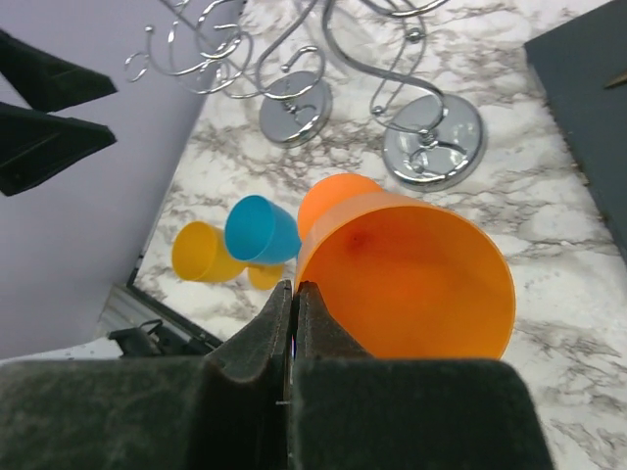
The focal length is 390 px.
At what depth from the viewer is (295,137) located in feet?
2.210

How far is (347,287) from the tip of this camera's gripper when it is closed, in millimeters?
46

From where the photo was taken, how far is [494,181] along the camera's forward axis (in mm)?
505

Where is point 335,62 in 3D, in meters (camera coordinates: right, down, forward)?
(0.034, -0.317, 0.690)

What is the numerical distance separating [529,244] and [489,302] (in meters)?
0.371

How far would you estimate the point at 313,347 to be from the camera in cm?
8.2

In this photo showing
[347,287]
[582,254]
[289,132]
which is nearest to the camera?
[347,287]

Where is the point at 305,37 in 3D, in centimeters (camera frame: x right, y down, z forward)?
(-2.2, -38.9, 74.2)

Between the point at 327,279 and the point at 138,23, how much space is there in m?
0.793

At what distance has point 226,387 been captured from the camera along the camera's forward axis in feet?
0.139

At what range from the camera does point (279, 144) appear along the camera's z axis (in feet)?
2.300

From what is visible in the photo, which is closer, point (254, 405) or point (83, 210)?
point (254, 405)

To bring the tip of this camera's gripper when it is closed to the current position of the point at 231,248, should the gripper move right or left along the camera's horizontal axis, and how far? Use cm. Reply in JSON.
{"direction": "left", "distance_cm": 10.2}

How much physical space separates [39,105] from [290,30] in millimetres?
514

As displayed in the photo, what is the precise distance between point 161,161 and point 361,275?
78.9 centimetres

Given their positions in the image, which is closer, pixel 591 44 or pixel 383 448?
pixel 383 448

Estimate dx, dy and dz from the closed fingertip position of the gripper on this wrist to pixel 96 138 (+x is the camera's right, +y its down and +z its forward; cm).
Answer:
(-16.2, -9.5, 14.2)

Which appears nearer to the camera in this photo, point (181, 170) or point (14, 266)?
point (14, 266)

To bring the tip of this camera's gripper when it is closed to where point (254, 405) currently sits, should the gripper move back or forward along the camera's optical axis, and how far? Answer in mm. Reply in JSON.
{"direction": "back", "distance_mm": 101}

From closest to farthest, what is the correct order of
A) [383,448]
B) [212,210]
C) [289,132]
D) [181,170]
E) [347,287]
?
[383,448] < [347,287] < [289,132] < [212,210] < [181,170]

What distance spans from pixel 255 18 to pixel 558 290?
788 mm

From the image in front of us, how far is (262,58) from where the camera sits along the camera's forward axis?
762 millimetres

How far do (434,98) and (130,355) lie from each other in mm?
588

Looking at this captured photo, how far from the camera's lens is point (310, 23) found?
0.744 m

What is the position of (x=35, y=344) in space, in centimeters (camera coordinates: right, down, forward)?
(-56.1, 21.3, 75.8)

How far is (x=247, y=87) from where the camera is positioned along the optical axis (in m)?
0.791

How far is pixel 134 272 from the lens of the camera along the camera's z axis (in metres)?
0.846
